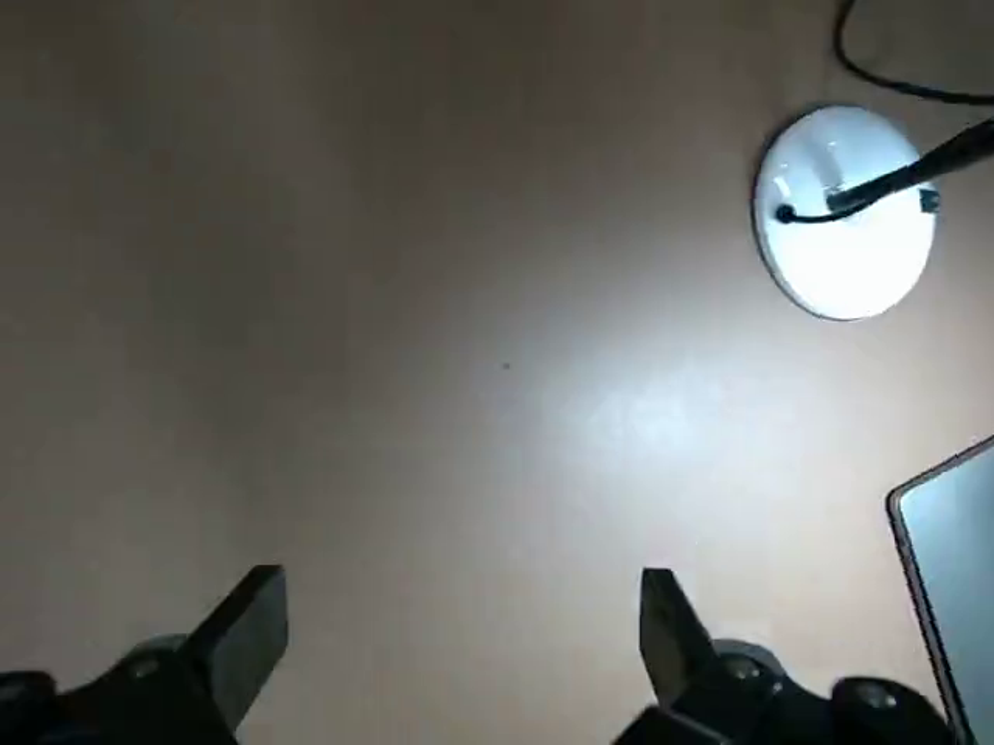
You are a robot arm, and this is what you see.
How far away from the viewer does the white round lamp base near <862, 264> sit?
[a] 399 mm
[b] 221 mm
a
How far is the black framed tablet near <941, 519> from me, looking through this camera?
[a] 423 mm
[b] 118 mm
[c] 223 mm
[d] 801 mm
a
